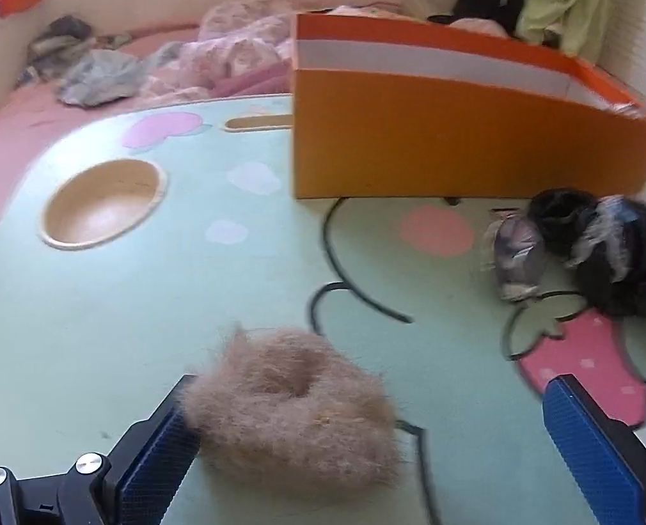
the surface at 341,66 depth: 26.1 cm
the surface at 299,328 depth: 14.0 cm
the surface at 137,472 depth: 6.7 cm
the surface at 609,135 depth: 16.9 cm
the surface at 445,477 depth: 10.1 cm
